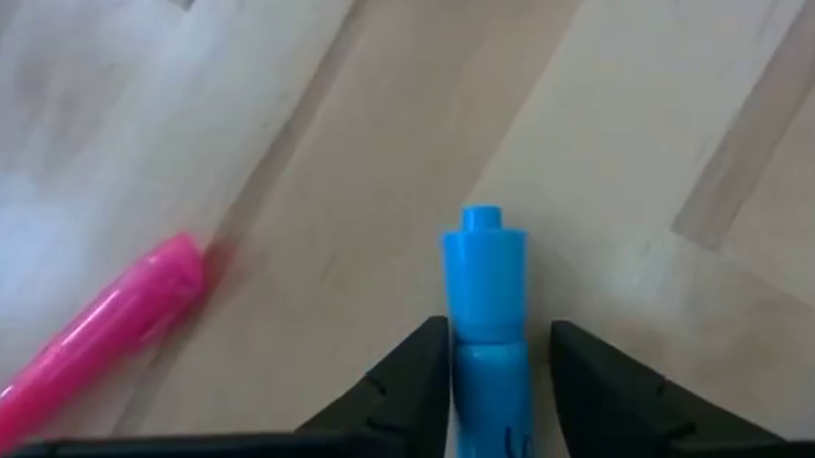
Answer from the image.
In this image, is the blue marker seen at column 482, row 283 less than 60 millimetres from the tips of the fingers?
Yes
